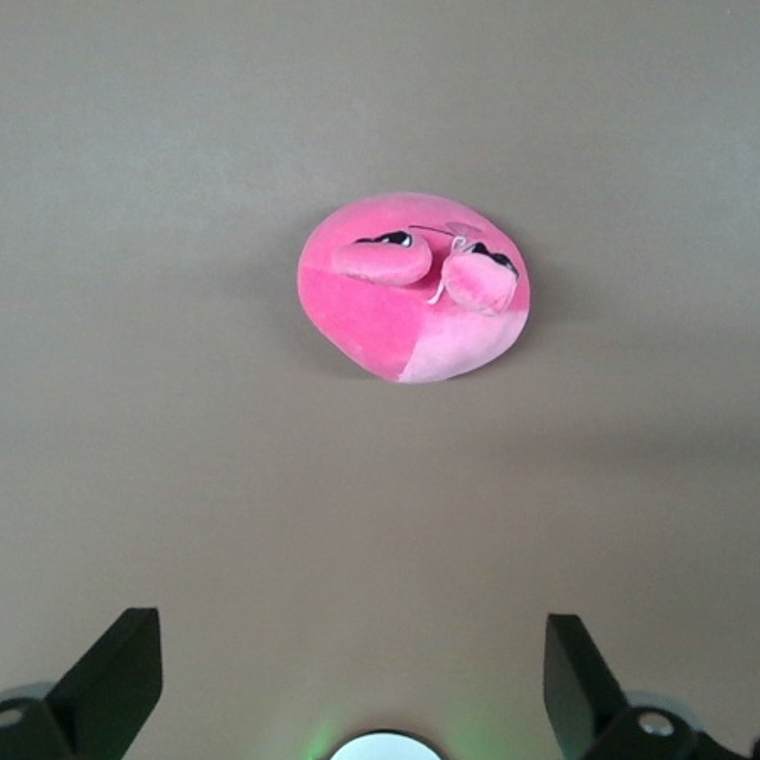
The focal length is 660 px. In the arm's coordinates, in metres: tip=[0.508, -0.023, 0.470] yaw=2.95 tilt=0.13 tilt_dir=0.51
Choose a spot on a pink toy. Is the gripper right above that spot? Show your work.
Pink toy: at (413, 283)
Going straight down, the gripper lands at: (431, 391)
Gap right in the picture ≈ -0.004 m
Gap up in the picture ≈ 0.096 m
Picture right, in the arm's axes = (cos(yaw), sin(yaw)) = (cos(2.95), sin(2.95)) = (-0.982, 0.190)
Picture up, in the arm's axes = (-sin(yaw), cos(yaw)) = (-0.190, -0.982)
Move = gap right · picture right + gap up · picture up = -0.004 · (-0.982, 0.190) + 0.096 · (-0.190, -0.982) = (-0.014, -0.095) m
Target = tip + move = (0.508, -0.023) + (-0.014, -0.095) = (0.494, -0.118) m
Distance to move = √((-0.014)² + (-0.095)²) = 0.096 m
Lined up (within 0.02 m)? 0.096 ≥ 0.02, so no
